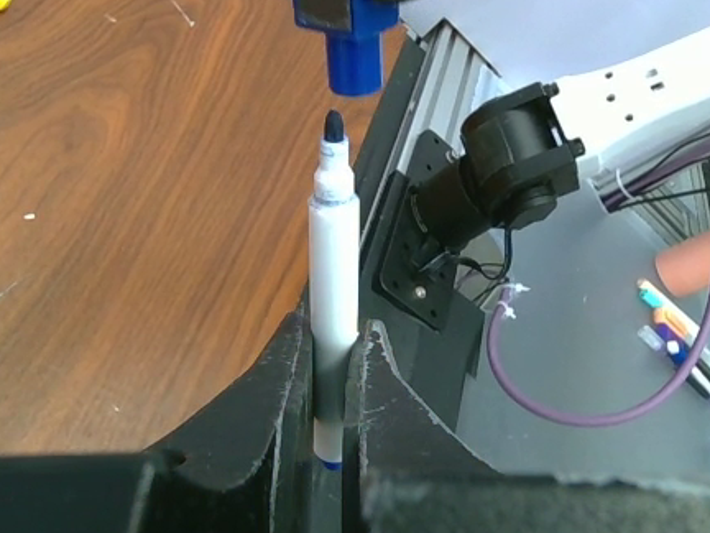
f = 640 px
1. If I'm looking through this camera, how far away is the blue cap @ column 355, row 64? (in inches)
3.8 inches
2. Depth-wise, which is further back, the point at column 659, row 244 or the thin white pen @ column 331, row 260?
the point at column 659, row 244
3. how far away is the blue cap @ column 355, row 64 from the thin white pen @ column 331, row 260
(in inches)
1.4 inches
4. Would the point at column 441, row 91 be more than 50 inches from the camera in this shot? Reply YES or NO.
NO
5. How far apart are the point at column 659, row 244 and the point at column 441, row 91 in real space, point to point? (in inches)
16.2 inches
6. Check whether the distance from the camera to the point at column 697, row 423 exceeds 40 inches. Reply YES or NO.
NO
